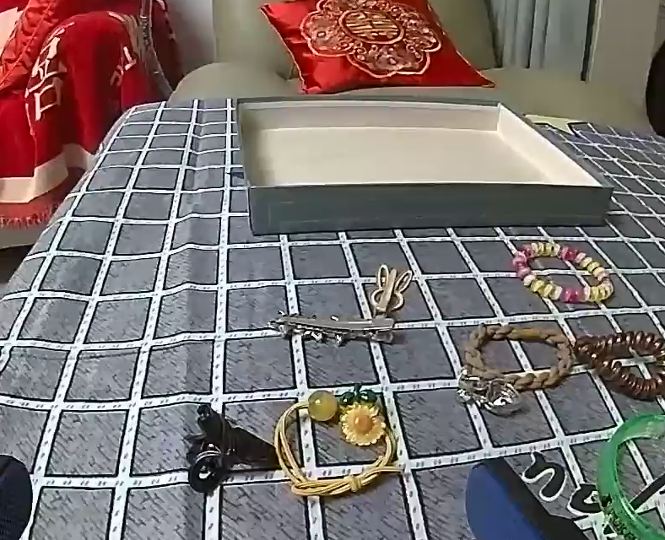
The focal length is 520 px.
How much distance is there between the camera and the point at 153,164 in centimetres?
42.4

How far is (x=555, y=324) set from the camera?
28.4cm

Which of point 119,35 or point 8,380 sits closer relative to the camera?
point 8,380

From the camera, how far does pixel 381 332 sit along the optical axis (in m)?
0.266

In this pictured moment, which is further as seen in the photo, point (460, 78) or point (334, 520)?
point (460, 78)

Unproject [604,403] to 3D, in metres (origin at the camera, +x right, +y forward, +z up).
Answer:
(0.142, 0.235, -0.064)

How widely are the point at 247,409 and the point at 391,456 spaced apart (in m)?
0.067

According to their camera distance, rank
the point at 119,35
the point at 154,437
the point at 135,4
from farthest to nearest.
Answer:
the point at 135,4, the point at 119,35, the point at 154,437

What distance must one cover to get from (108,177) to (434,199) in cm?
25.6

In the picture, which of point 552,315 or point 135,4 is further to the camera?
point 135,4

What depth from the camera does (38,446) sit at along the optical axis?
0.193 meters

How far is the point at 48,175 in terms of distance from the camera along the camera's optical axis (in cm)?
88.4

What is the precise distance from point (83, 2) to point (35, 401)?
1.066 m

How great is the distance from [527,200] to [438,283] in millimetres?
114

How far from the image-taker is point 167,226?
0.352 meters

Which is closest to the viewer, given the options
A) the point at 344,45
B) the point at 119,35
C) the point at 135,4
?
the point at 119,35

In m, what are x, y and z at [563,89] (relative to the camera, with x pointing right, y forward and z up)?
(0.522, 1.030, 0.401)

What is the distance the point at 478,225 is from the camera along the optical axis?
0.370 m

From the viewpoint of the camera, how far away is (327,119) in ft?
1.679

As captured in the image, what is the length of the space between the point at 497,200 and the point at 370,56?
2.491ft

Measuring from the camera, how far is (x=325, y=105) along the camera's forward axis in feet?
1.655

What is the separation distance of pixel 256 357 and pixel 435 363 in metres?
0.088

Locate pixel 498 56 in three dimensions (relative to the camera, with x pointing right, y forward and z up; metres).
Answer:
(0.516, 1.428, 0.639)
